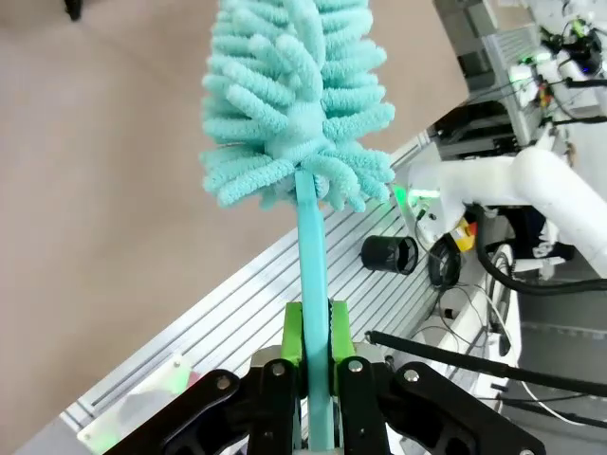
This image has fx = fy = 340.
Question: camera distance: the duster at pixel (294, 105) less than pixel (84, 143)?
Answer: yes

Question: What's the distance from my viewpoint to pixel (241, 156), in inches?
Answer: approximately 5.2 inches

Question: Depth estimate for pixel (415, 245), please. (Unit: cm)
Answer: approximately 73.7 centimeters

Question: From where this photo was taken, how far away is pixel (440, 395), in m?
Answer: approximately 0.087 meters

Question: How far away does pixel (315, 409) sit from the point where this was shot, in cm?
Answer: approximately 11.5 centimeters

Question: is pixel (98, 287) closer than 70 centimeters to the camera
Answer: yes

